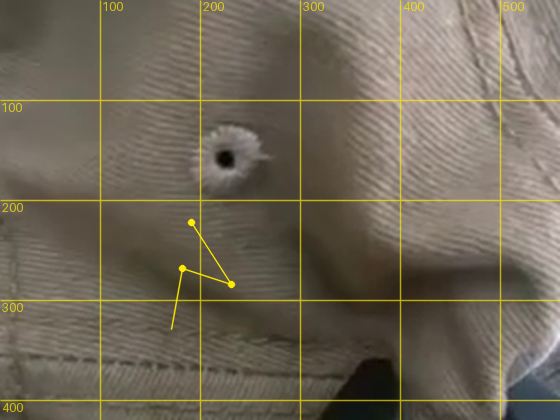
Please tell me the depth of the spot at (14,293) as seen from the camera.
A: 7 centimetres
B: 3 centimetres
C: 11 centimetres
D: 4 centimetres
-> C
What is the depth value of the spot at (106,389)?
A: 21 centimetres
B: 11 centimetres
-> B
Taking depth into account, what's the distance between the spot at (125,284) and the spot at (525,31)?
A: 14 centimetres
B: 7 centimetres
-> B
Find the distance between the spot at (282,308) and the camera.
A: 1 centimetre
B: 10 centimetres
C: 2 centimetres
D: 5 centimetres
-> B
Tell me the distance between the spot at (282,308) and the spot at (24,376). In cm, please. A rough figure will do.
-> 4 centimetres
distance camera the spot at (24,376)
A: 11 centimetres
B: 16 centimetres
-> A
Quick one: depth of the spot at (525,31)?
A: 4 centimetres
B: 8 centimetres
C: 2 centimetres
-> B
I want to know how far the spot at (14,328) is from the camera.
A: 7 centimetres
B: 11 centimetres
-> B
